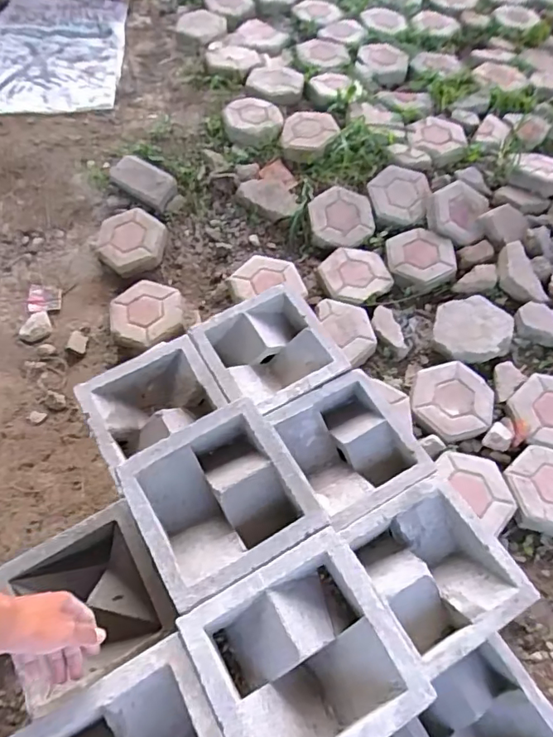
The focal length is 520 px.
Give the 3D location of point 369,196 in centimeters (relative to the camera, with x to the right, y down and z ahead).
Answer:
(30.3, -55.9, 168.8)

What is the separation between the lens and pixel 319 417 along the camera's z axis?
0.82 metres

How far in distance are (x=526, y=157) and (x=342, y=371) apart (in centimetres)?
135.3

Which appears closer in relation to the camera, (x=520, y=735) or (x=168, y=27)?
(x=520, y=735)

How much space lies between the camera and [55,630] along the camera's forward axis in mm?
507

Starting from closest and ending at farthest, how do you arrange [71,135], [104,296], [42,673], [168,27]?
[42,673], [104,296], [71,135], [168,27]

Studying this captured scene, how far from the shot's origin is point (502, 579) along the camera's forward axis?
686 millimetres

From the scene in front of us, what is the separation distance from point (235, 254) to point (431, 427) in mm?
775

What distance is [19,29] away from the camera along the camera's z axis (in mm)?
2146

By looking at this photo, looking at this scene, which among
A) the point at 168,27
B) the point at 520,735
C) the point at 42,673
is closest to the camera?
the point at 42,673

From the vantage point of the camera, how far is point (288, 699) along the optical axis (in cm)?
55.5

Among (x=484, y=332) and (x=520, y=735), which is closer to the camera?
(x=520, y=735)

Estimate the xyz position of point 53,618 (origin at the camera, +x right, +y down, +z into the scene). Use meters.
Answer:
(-0.219, 0.245, 0.508)

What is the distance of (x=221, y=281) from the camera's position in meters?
1.53

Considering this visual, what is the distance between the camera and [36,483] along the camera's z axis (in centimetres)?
127.1

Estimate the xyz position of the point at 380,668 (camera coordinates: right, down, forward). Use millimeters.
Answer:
(108, 311, 538)

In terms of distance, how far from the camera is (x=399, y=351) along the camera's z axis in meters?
1.45

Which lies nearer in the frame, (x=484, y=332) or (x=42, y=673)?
(x=42, y=673)

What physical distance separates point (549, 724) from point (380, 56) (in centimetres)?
242.3

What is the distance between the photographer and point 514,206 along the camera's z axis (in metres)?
1.60

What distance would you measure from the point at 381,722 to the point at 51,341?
4.181 feet

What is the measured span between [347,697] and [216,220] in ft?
4.57

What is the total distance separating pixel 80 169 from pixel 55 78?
646 mm
